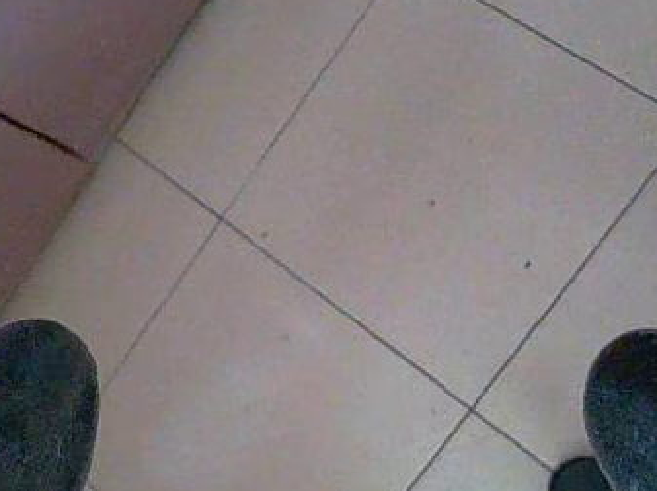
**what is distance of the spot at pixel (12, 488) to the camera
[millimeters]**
70mm from the camera.

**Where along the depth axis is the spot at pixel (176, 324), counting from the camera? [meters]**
0.76m or so.

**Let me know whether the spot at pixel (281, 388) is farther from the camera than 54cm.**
yes

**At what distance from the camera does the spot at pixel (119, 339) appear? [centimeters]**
Depth: 78cm.

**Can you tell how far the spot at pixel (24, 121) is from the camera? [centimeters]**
Roughly 65cm.

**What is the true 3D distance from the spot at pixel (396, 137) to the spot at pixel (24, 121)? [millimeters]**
Around 319mm.

